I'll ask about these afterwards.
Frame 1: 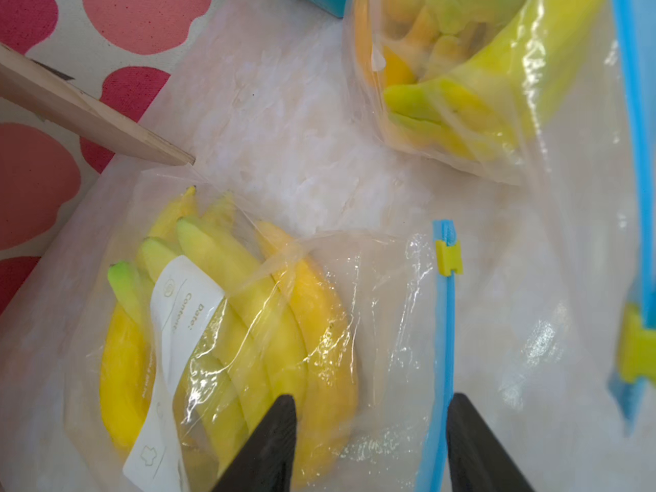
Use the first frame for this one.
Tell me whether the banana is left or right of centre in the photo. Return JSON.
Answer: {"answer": "left"}
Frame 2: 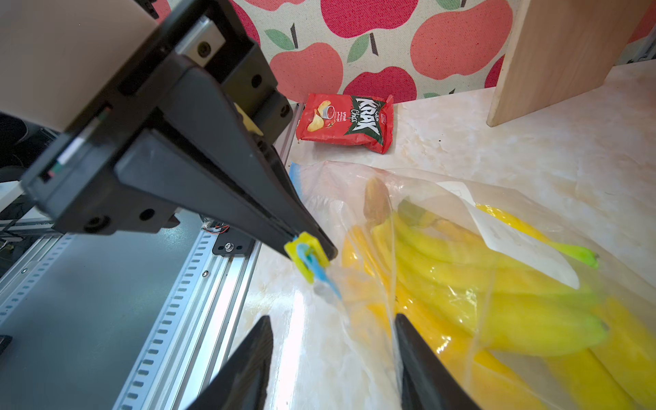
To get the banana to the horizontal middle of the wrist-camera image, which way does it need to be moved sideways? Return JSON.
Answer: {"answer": "left"}
